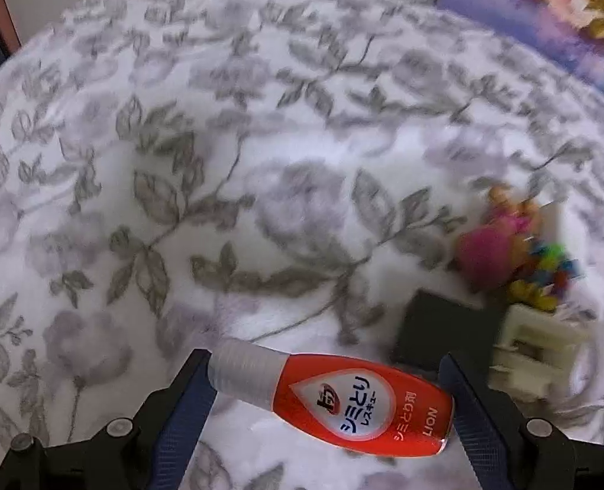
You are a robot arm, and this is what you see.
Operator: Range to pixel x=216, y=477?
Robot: 15.8 centimetres
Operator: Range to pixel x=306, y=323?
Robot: 19.6 centimetres
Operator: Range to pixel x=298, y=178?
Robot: 23.5 centimetres
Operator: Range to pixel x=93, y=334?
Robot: 18.9 centimetres
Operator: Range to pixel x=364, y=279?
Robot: 20.7 centimetres
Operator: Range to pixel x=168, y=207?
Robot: 22.6 centimetres
